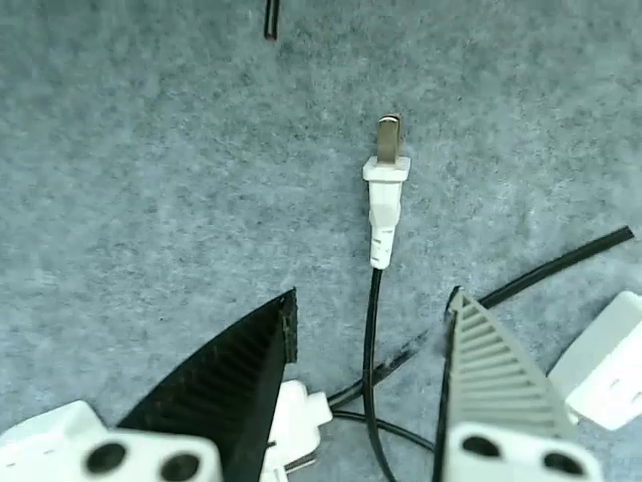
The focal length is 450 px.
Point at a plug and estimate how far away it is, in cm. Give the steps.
Pixel: (386, 170)
Edge pixels: (371, 243), (397, 116)
Apparent size = sqrt((397 - 371)**2 + (243 - 116)**2) = 130 px
Actual size ~ 4.6 cm
Distance from the camera = focal length * actual size / apparent size = 450 * 4.6 / 130 = 15.9 cm
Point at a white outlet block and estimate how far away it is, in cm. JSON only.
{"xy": [596, 377], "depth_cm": 16.9}
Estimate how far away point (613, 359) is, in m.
0.166
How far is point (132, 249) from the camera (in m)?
0.174
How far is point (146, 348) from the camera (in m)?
0.188
